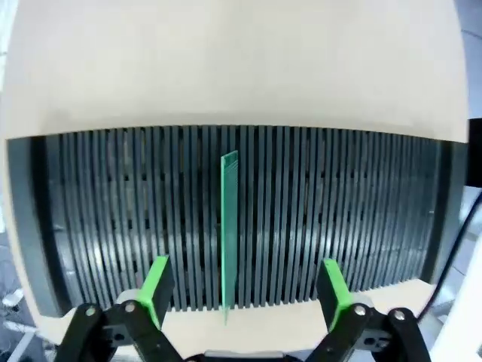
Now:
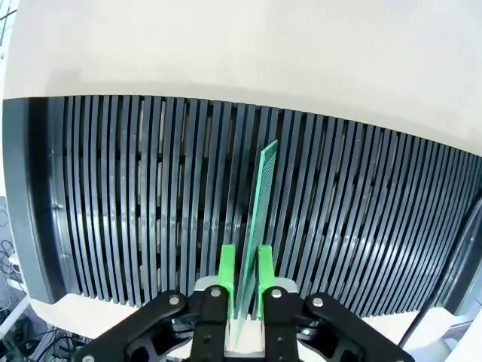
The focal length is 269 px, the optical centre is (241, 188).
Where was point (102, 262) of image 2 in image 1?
[102, 273]
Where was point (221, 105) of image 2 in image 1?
[188, 128]
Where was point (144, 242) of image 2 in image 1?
[138, 251]
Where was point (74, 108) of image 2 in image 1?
[68, 142]
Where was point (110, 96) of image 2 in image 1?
[98, 130]
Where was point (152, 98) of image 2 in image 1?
[133, 129]
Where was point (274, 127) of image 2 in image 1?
[233, 141]
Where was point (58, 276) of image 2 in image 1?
[64, 292]
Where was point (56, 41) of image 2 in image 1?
[45, 86]
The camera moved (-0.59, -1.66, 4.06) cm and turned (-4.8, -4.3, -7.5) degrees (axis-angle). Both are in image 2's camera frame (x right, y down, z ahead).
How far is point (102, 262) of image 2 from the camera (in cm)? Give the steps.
In image 1: (102, 273)
Lens distortion: too large to triangulate
Estimated depth: about 20.0 cm
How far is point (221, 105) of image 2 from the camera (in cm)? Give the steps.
In image 1: (188, 128)
Lens distortion: small
With the camera's turn undone = (188, 128) rotated by (4.8, 4.3, 7.5) degrees = (217, 99)
Shift in y = 99 - 105 = -6 px, too small to triangulate
Estimated depth: about 17.1 cm
